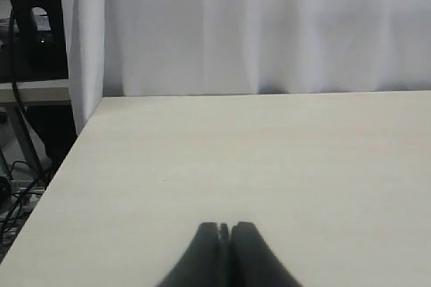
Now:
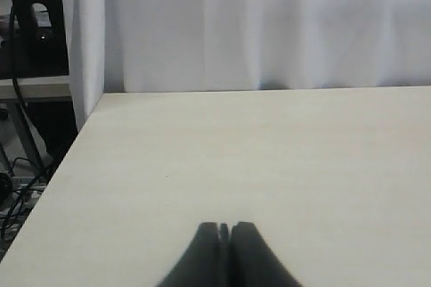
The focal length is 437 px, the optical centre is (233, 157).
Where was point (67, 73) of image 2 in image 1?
[66, 77]
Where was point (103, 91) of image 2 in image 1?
[102, 95]
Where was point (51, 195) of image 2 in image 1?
[50, 199]
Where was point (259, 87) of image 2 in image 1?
[258, 92]
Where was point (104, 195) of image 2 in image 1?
[103, 199]
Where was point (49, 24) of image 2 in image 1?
[48, 28]
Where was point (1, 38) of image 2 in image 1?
[0, 42]
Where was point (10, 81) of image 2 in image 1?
[9, 85]
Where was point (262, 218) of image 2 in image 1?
[261, 219]
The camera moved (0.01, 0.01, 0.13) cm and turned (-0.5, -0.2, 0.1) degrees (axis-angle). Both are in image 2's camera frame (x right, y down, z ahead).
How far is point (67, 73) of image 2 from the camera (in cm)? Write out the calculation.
Same point in image 1: (66, 77)
Lens distortion: small
Corrected for the turn = (66, 77) rotated by (0.5, 0.2, -0.1) degrees = (67, 73)
Disparity in x = 67 − 67 = 0 px, too small to triangulate
Depth ≈ 77.2 cm
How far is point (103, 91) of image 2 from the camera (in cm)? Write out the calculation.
Same point in image 1: (102, 95)
Lens distortion: small
Corrected for the turn = (102, 95) rotated by (0.5, 0.2, -0.1) degrees = (103, 91)
Disparity in x = 103 − 103 = 0 px, too small to triangulate
Depth ≈ 70.2 cm
